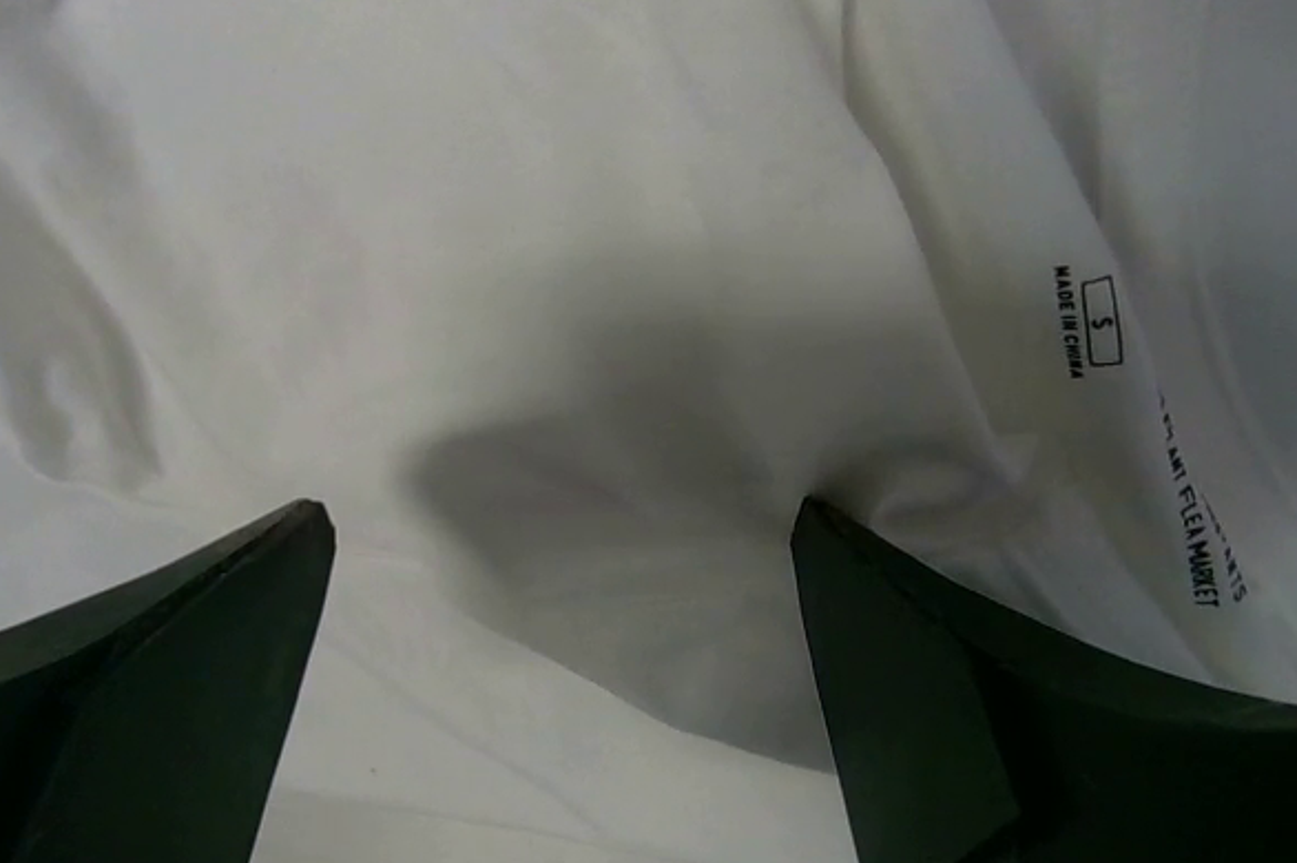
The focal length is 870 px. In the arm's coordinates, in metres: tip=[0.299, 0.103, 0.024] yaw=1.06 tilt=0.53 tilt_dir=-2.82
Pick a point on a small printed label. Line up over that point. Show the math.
Small printed label: at (1090, 317)
Spot straight below the gripper: (590, 488)
Error right in the image ≈ 0.070 m
Error up in the image ≈ 0.046 m
Image right, in the arm's axes = (cos(yaw), sin(yaw)) = (cos(1.06), sin(1.06)) = (0.489, 0.872)
Image up, in the arm's axes = (-sin(yaw), cos(yaw)) = (-0.872, 0.489)
Move = error right × image right + error up × image up = 0.070 × (0.489, 0.872) + 0.046 × (-0.872, 0.489) = (-0.006, 0.084) m
Target = tip + move = (0.299, 0.103) + (-0.006, 0.084) = (0.293, 0.187) m
Length of the move = √((-0.006)² + 0.084²) = 0.084 m
Lined up to begin with (within 0.02 m)? 0.084 ≥ 0.02, so no
